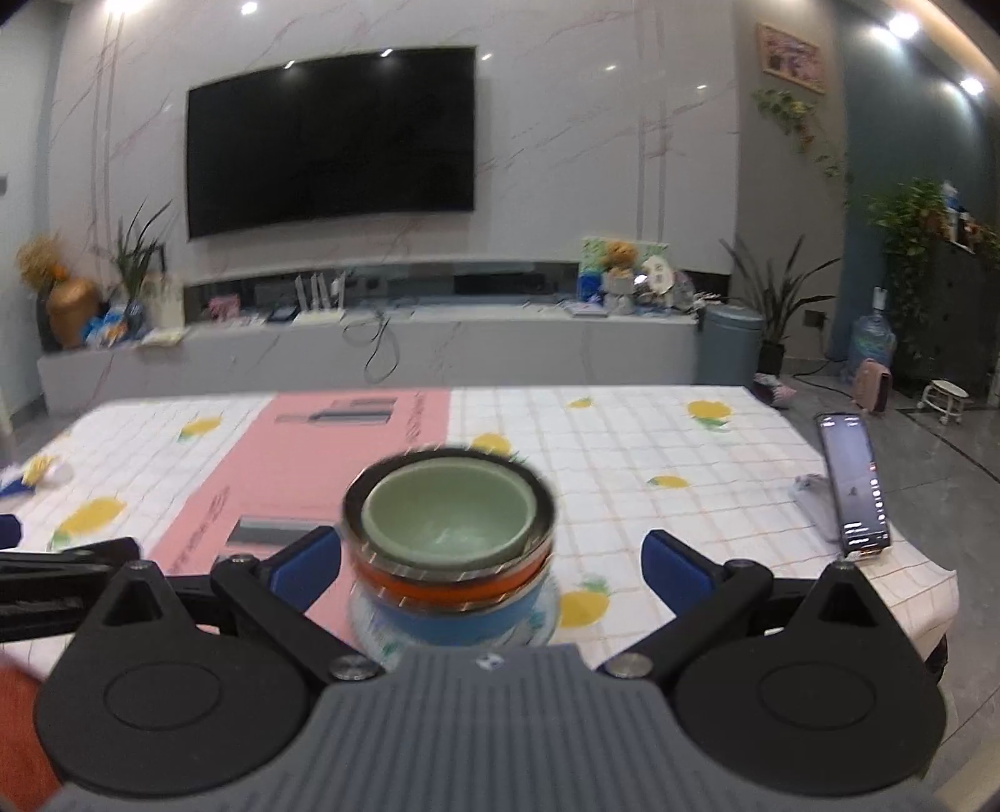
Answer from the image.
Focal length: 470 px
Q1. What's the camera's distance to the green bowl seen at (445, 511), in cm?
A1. approx. 28.4 centimeters

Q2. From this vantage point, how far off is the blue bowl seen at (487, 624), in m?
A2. approx. 0.244 meters

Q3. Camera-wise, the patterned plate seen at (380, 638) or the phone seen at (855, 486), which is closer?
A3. the patterned plate

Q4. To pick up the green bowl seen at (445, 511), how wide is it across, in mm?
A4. approx. 101 millimeters

